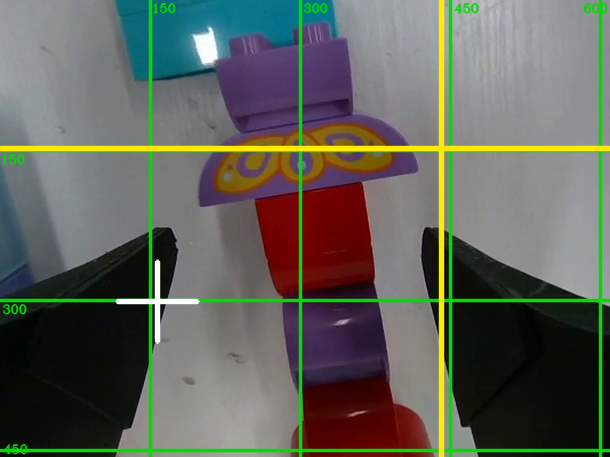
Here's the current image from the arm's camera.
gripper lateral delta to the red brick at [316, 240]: right 0.7 centimeters
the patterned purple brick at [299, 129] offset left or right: right 0.2 centimeters
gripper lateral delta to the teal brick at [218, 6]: left 2.2 centimeters
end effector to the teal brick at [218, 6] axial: 4.3 centimeters
